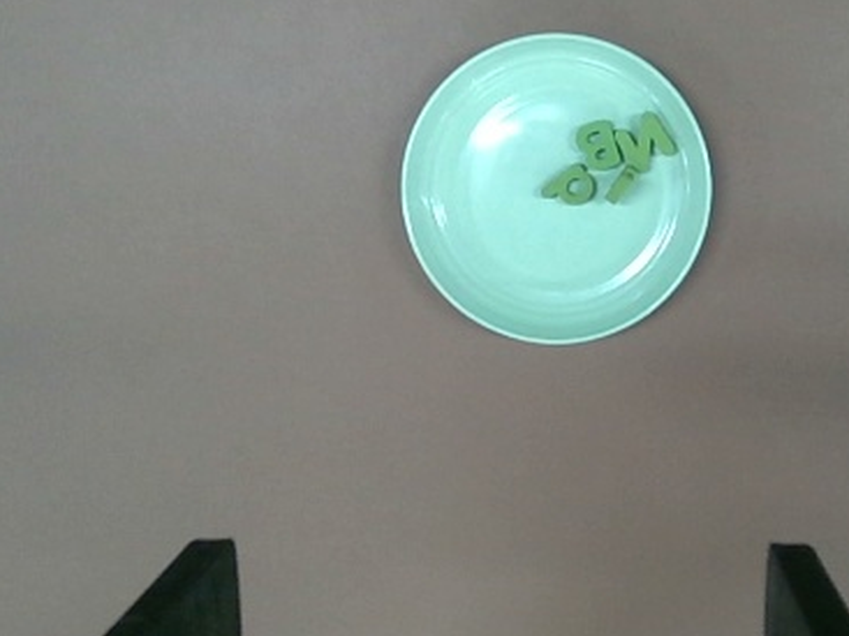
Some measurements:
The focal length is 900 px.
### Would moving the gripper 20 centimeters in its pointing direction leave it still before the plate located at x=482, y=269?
yes

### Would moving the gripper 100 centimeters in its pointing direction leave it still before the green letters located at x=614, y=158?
no

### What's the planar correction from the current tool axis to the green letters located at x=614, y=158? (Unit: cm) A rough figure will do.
You'd move 5 centimeters right and 9 centimeters up.

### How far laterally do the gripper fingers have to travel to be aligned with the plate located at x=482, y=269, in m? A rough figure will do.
Something like 0.04 meters left.

